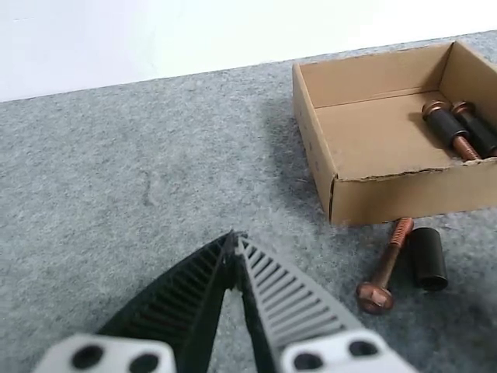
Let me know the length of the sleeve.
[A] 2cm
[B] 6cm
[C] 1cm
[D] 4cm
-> [D] 4cm
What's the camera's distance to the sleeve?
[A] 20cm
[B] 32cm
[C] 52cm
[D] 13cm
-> [A] 20cm
